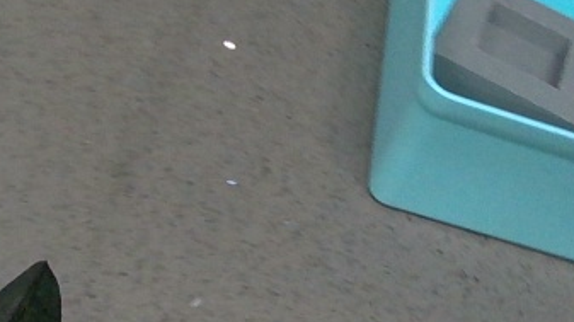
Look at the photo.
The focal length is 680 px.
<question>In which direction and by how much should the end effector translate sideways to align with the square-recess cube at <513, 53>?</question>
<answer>Right 12.2 centimeters.</answer>
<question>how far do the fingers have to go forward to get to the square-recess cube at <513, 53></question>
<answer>27.0 centimeters.</answer>
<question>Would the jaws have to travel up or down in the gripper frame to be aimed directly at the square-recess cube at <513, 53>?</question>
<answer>Down.</answer>
